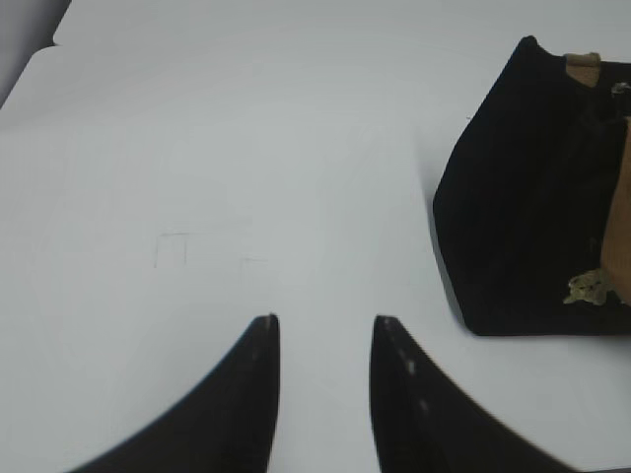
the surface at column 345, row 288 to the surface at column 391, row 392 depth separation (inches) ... 11.4
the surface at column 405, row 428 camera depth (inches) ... 3.3
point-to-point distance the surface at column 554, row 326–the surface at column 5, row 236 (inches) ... 16.9
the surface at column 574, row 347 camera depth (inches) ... 14.6
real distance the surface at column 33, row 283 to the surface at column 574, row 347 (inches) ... 16.1
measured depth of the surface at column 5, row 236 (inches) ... 15.5
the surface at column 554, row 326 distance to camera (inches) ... 13.9
